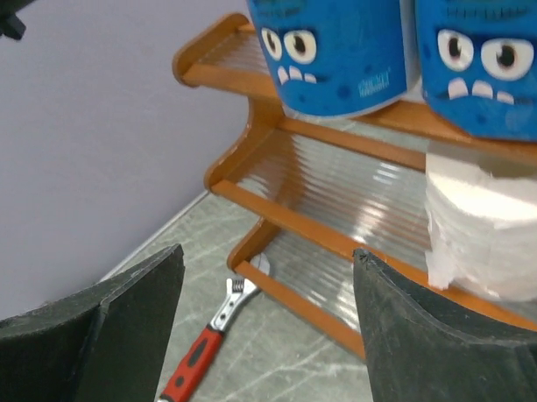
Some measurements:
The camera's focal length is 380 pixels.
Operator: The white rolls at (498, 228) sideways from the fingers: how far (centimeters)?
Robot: 13.3 cm to the right.
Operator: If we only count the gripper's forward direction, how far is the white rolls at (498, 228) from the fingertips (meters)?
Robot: 0.053 m.
